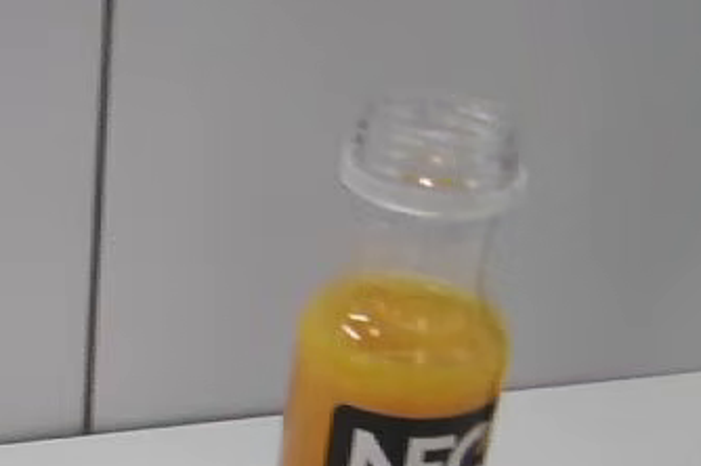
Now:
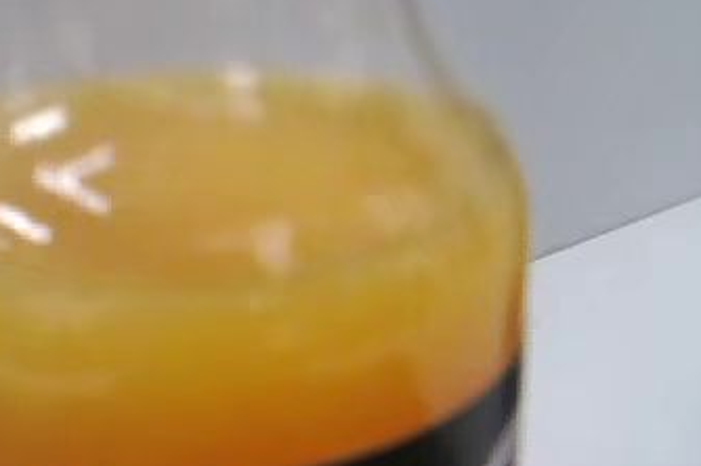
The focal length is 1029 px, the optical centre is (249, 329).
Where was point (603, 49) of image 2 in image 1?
out of view
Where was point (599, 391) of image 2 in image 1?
out of view
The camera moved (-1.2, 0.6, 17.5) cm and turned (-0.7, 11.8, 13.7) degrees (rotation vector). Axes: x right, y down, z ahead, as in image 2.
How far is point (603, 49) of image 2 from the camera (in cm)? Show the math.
In image 1: out of view, so can't triangulate
Depth by eye ≈ 34.3 cm
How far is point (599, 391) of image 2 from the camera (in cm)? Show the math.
In image 1: out of view, so can't triangulate
Depth by eye ≈ 27.9 cm
